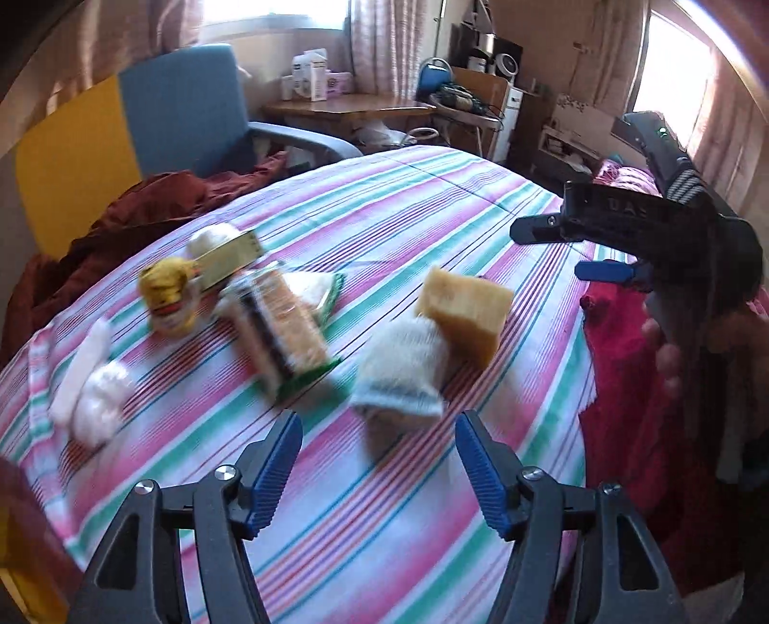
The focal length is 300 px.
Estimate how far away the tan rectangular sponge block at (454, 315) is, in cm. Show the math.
Actual span ≈ 6.1 cm
Edge pixels: (416, 302), (501, 332)
Span in the image = √((501 − 416)² + (332 − 302)²) = 90 px
Depth = focal length × actual span / span in the image = 300 × 6.1 / 90 = 20.3 cm
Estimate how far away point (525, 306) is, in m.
0.270
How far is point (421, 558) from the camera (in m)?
0.135
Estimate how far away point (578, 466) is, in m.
0.169
